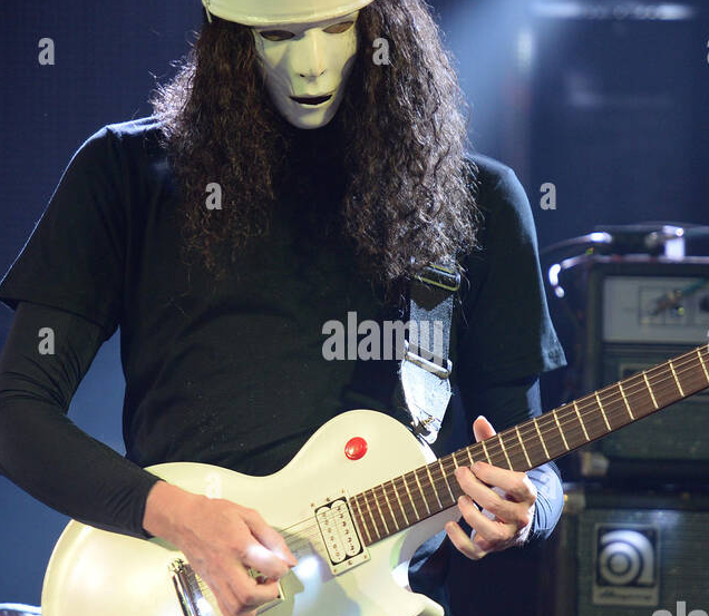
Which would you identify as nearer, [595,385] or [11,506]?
[595,385]

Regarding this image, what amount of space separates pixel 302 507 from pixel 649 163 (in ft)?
5.20

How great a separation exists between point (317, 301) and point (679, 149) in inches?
57.6

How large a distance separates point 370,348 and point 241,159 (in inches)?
12.1

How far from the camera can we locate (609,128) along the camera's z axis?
312 cm

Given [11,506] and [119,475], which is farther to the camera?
[11,506]

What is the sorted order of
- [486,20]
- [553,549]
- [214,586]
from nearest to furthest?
[214,586]
[553,549]
[486,20]

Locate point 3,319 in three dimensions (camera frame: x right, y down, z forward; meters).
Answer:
(-0.72, 0.02, 3.02)

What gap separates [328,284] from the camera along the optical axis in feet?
6.34

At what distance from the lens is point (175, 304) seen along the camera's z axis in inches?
75.3

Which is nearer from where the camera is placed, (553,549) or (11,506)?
(553,549)

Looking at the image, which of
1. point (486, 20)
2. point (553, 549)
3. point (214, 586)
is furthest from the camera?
point (486, 20)

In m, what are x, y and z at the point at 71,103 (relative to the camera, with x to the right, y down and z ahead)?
(-0.59, -0.42, 3.06)

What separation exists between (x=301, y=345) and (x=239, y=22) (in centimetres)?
44

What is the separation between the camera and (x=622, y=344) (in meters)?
2.47

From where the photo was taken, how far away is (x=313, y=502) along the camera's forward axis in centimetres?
182

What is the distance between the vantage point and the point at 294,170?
6.62 ft

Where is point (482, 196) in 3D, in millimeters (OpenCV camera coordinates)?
(179, -156, 2053)

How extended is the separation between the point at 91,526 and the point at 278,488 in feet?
0.82

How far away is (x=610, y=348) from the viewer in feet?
8.10

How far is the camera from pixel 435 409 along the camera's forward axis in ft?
6.39

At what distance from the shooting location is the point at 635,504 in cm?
241

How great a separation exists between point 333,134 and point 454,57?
0.99 metres
